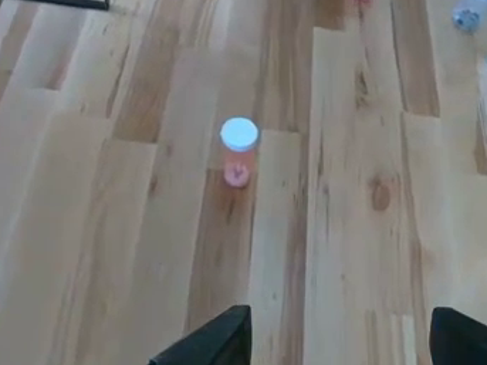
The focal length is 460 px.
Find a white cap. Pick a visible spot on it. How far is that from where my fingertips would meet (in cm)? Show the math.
Where the fingertips would meet: at (350, 330), depth ≈ 11.0 cm
White cap: at (240, 129), depth ≈ 33.9 cm
Ahead = object depth - fingertip depth = 33.9 - 11.0 = 22.9 cm
Right of the fingertips ≈ -6.0 cm
Down from the fingertips ≈ -10.7 cm
Straight-line distance = √(ahead² + right² + down²) = √(22.9² + (-6.0)² + (-10.7)²) = 26.0 cm
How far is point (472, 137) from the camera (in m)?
0.454
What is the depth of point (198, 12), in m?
0.463
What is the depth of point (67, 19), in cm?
43.2
